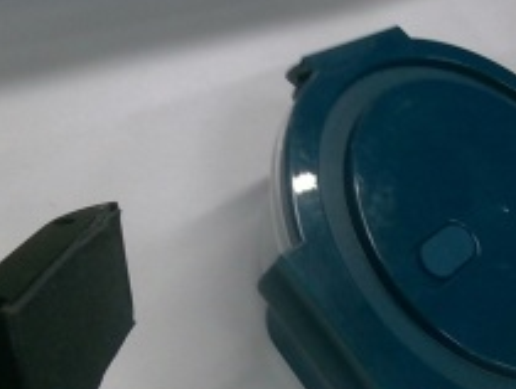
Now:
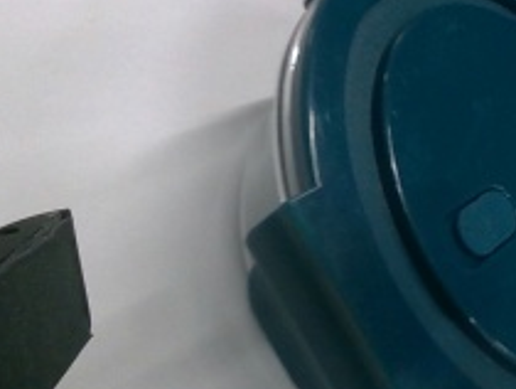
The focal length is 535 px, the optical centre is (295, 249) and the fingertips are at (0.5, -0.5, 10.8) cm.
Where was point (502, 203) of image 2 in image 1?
[460, 233]
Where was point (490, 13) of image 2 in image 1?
[444, 83]
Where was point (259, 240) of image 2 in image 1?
[266, 286]
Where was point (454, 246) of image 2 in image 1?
[419, 272]
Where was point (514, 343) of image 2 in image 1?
[479, 343]
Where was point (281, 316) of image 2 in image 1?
[292, 343]
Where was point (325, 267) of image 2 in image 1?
[313, 298]
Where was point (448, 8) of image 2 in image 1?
[405, 86]
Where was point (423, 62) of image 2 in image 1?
[384, 131]
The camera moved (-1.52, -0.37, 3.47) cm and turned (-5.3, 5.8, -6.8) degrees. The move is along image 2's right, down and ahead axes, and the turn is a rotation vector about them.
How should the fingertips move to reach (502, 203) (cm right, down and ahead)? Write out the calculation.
Same point in image 1: (460, 233)
Lens distortion: small
With the camera's turn undone = (460, 233) rotated by (5.3, -5.8, 6.8) degrees = (407, 200)
Disparity in x = 407 − 502 = -95 px
Pixels from centre = 407 − 295 = 112 px
Depth = (focal length × move right − pixels from centre × move ahead) ÷ disparity = (535 × (-1.52) − 112 × 3.47) ÷ (-95) = (-813.2 − 388.64) ÷ (-95) = -1201.84 ÷ (-95) = 12.7 cm
Right of the camera = (x − centre x) × depth ÷ focal length = (502 − 295) × 12.7 ÷ 535 = 4.9 cm
Down from the camera = (y − centre y) × depth ÷ focal length = (203 − 249) × 12.7 ÷ 535 = -1.1 cm
Offset = (right, down, depth) − fingertips = (4.9, -1.1, 12.7) − (0.5, -0.5, 10.8) = (4.4, -0.6, 1.9) cm
Is that point where the fingertips would close? no
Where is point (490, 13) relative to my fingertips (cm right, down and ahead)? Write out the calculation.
Same point in image 1: (444, 83)
Lens distortion: small
With the camera's turn undone = (444, 83) rotated by (5.3, -5.8, 6.8) degrees = (412, 48)
Disparity in x = 412 − 490 = -78 px
Pixels from centre = 412 − 295 = 117 px
Depth = (focal length × move right − pixels from centre × move ahead) ÷ disparity = (535 × (-1.52) − 117 × 3.47) ÷ (-78) = (-813.2 − 405.99) ÷ (-78) = -1219.19 ÷ (-78) = 15.6 cm
Right of the camera = (x − centre x) × depth ÷ focal length = (490 − 295) × 15.6 ÷ 535 = 5.7 cm
Down from the camera = (y − centre y) × depth ÷ focal length = (13 − 249) × 15.6 ÷ 535 = -6.9 cm
Offset = (right, down, depth) − fingertips = (5.7, -6.9, 15.6) − (0.5, -0.5, 10.8) = (5.2, -6.4, 4.8) cm
Is that point where the fingertips would close? no
